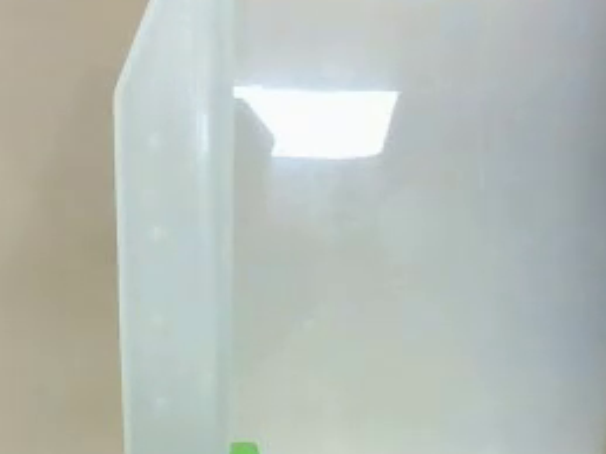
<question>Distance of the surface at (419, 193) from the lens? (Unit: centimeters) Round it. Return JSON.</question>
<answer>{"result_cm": 20}</answer>
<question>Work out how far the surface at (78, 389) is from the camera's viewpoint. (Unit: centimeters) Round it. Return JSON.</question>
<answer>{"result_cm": 26}</answer>
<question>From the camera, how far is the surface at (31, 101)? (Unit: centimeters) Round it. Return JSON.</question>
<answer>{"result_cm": 23}</answer>
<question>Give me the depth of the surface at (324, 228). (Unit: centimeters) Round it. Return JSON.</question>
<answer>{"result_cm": 20}</answer>
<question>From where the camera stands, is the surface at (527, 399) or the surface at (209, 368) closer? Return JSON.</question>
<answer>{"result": "surface at (209, 368)"}</answer>
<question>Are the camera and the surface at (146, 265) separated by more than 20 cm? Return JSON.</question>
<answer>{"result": false}</answer>
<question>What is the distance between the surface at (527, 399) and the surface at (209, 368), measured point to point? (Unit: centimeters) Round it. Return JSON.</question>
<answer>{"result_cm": 14}</answer>
